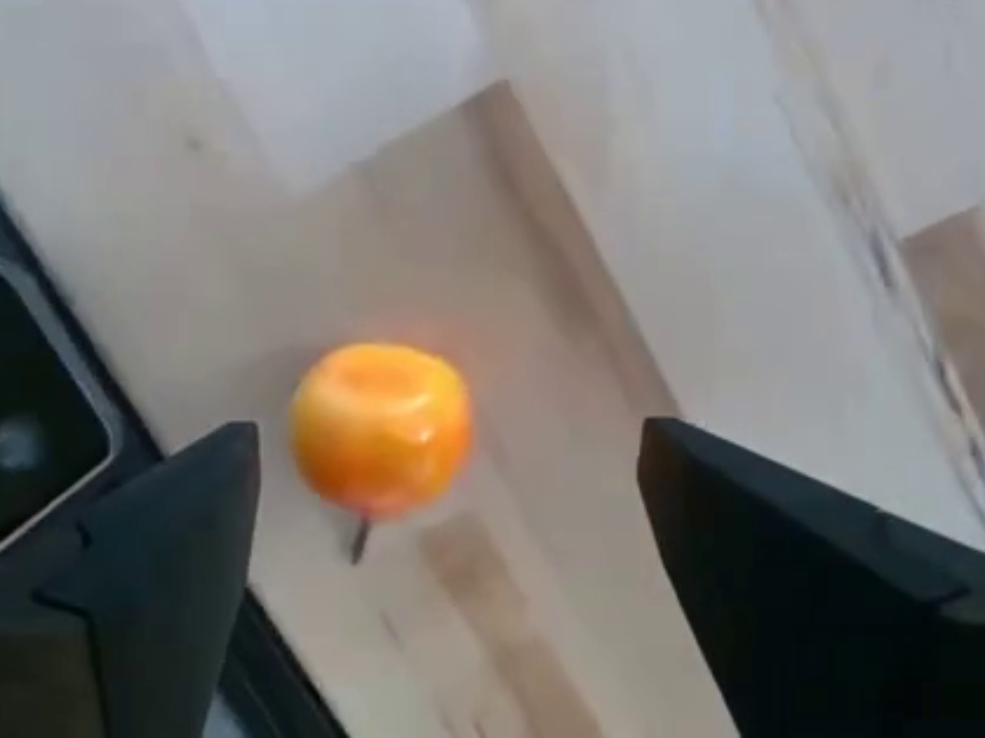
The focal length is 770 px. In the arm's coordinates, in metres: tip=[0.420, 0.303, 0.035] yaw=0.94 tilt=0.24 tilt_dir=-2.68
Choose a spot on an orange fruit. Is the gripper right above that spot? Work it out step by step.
Orange fruit: pixel (382, 426)
Going straight down, the gripper lands at: (478, 402)
Offset right in the image ≈ -0.014 m
Offset up in the image ≈ -0.001 m
Image right, in the arm's axes = (cos(yaw), sin(yaw)) = (cos(0.94), sin(0.94)) = (0.590, 0.808)
Image up, in the arm's axes = (-sin(yaw), cos(yaw)) = (-0.808, 0.590)
Move = offset right × image right + offset up × image up = -0.014 × (0.590, 0.808) + (-0.001) × (-0.808, 0.590) = (-0.007, -0.012) m
Goal = tip + move = (0.420, 0.303) + (-0.007, -0.012) = (0.413, 0.291) m
Distance to move = √((-0.007)² + (-0.012)²) = 0.014 m
Lined up (within 0.02 m)? 0.014 < 0.02, so yes
